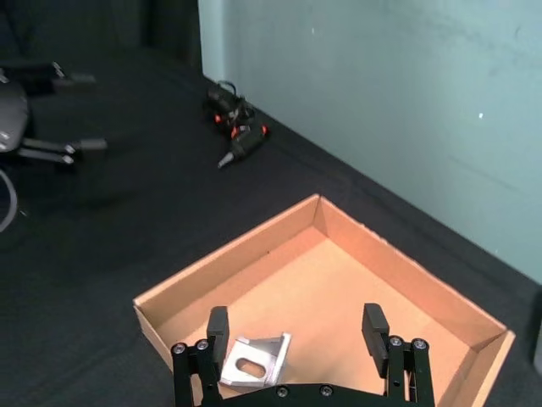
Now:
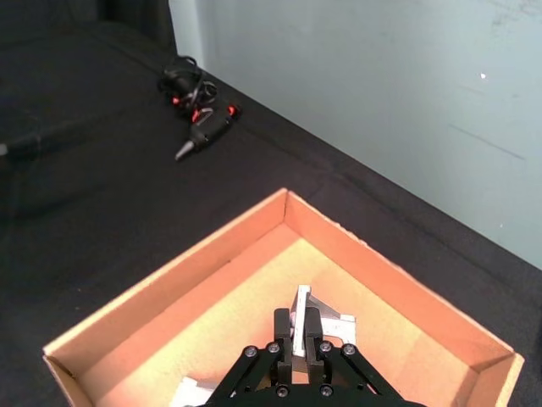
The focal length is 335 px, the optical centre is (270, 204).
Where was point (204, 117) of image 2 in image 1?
[243, 134]
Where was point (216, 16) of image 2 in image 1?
[241, 48]
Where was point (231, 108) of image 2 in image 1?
[264, 128]
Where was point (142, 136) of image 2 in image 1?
[187, 147]
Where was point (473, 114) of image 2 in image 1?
[473, 147]
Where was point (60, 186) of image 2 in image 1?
[120, 183]
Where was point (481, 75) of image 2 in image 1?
[479, 115]
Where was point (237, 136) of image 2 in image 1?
[269, 152]
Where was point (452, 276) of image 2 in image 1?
[455, 277]
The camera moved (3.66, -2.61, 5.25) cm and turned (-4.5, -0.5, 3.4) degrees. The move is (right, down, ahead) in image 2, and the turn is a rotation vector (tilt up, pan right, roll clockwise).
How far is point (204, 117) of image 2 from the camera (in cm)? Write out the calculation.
In image 1: (243, 134)
Lens distortion: small
Corrected for the turn = (243, 134) rotated by (4.5, 0.5, -3.4) degrees = (240, 108)
Disparity in x = 240 - 204 = 36 px
Pixels from centre = 240 - 270 = -30 px
Depth = (focal length * move right - pixels from centre * move ahead) / disparity = (335 * 3.66 - (-30) * 5.25) / 36 = (1226.1 - (-157.5)) / 36 = 1383.6 / 36 = 38.4 cm
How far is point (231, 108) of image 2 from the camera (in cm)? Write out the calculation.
In image 1: (264, 128)
Lens distortion: small
Corrected for the turn = (264, 128) rotated by (4.5, 0.5, -3.4) degrees = (261, 100)
Disparity in x = 261 - 231 = 30 px
Pixels from centre = 261 - 270 = -9 px
Depth = (focal length * move right - pixels from centre * move ahead) / disparity = (335 * 3.66 - (-9) * 5.25) / 30 = (1226.1 - (-47.25)) / 30 = 1273.35 / 30 = 42.4 cm
